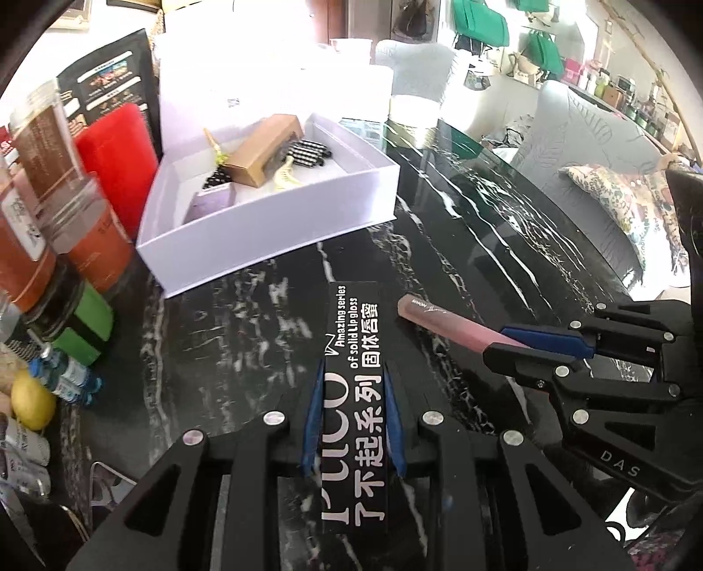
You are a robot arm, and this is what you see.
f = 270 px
the brown carton seen at (x=263, y=149) range from camera (cm): 25.6
the open lavender box seen at (x=281, y=219) range from camera (cm): 19.7
the dark marble table seen at (x=263, y=326) range from camera (cm): 18.1
the long black lip gloss box seen at (x=355, y=334) range from camera (cm): 12.0
the surface at (x=266, y=92) range from camera (cm): 29.3
the surface at (x=156, y=382) range from camera (cm): 15.0
foreground pick, the surface at (x=567, y=176) vs the surface at (x=281, y=130): surface at (x=281, y=130)
